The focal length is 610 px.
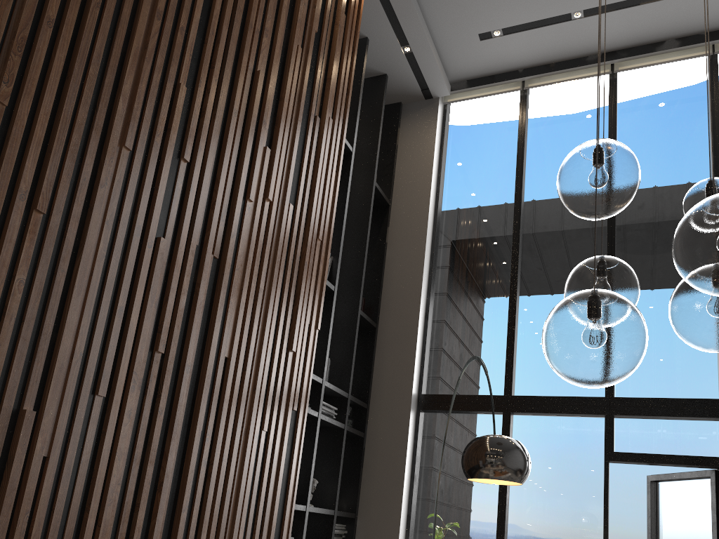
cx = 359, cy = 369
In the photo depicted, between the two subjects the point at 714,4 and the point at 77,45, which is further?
the point at 714,4

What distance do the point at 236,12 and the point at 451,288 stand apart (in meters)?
3.30

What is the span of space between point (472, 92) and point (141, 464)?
5.45 metres

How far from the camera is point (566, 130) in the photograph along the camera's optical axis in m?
6.17

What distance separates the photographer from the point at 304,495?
4830 millimetres

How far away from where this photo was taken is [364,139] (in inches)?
244

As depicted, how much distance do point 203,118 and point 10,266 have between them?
150 centimetres

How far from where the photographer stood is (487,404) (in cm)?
562

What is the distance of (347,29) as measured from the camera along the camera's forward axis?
508cm

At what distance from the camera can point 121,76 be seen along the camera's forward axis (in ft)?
9.44

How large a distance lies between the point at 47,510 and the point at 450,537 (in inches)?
149

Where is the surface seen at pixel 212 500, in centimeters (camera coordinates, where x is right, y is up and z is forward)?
(-84, -74, 350)

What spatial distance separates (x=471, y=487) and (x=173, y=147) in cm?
383

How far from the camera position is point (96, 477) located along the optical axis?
8.92ft

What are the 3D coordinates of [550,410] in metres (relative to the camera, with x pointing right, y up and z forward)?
(1.68, -0.36, 5.39)

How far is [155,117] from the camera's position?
3.09 meters

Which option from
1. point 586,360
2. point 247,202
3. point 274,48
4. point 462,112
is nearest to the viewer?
point 586,360

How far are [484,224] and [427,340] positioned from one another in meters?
1.34

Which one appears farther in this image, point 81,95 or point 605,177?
point 81,95

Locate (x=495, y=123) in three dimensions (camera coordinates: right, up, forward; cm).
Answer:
(144, 261, 652)

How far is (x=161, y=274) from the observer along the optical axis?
3.12 meters

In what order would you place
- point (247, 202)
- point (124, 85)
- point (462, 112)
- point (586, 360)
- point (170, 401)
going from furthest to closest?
1. point (462, 112)
2. point (247, 202)
3. point (170, 401)
4. point (124, 85)
5. point (586, 360)

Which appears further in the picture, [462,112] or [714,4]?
[462,112]
